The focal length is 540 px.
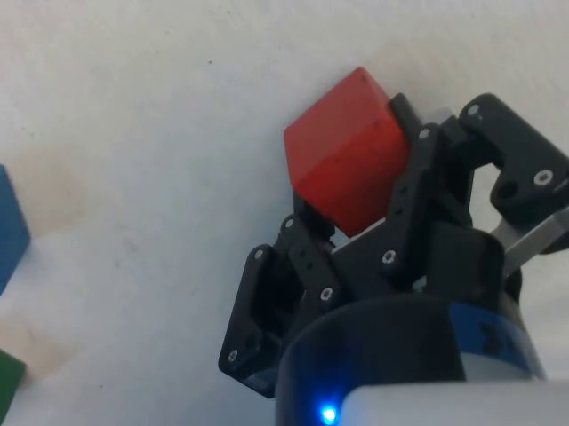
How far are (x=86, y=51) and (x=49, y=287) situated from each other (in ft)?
0.491

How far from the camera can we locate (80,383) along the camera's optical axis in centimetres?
37.8

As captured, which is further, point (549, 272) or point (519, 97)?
point (549, 272)

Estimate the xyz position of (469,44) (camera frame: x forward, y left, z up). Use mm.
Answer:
(269, -90, 88)

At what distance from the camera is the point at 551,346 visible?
0.398 m

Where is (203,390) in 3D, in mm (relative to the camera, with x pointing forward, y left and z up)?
(393, 60, -121)

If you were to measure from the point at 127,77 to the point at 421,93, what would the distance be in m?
0.147

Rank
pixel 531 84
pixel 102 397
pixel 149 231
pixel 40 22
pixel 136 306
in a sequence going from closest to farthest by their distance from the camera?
pixel 40 22, pixel 531 84, pixel 149 231, pixel 136 306, pixel 102 397

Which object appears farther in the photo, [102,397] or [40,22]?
[102,397]

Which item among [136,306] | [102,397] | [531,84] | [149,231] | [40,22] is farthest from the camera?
[102,397]

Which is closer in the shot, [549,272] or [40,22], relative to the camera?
[40,22]

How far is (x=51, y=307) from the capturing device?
1.106 feet

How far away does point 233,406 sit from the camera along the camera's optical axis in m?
0.406

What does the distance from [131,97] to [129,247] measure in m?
0.093

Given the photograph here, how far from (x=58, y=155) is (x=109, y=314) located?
11.3cm

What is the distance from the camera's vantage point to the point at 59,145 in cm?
27.7

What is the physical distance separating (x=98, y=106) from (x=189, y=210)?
0.074m

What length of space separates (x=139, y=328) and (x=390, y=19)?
240mm

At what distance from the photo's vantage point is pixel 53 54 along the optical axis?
0.252 meters

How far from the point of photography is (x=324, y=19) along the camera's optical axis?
0.836ft

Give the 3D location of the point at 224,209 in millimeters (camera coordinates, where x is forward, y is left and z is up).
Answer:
(308, 35, 7)

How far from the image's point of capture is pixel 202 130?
0.280m

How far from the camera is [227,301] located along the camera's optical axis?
0.347m
